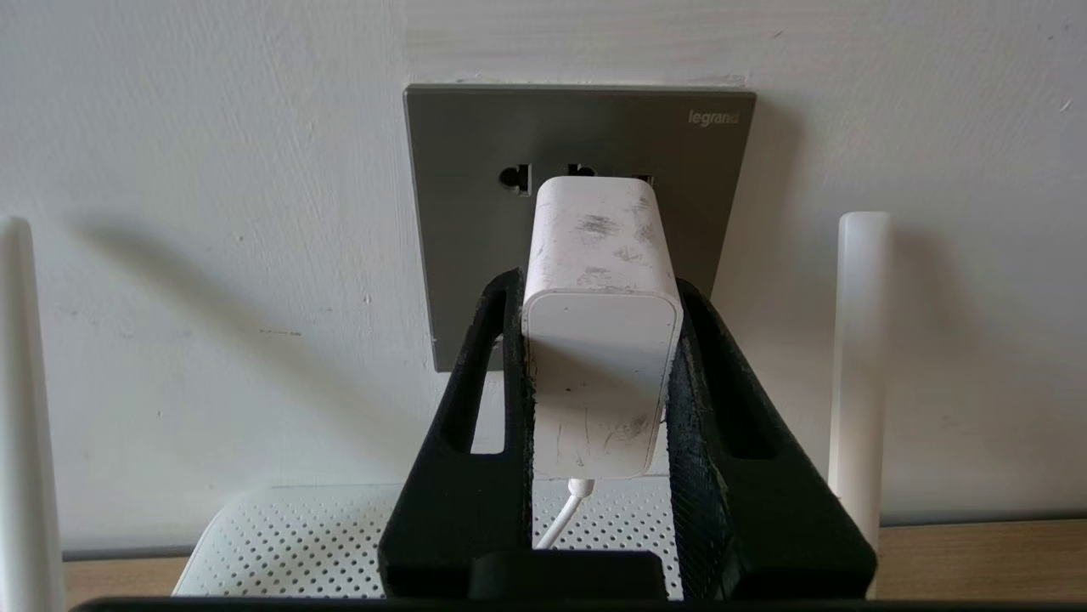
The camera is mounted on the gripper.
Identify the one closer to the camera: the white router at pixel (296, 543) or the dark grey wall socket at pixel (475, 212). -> The dark grey wall socket
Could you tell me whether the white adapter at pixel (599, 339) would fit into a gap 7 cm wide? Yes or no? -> Yes
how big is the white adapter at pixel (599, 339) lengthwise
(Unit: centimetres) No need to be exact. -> About 7 cm
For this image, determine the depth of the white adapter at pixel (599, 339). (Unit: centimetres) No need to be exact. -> About 10 cm
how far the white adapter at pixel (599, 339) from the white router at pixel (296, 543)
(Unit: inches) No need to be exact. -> About 6 in
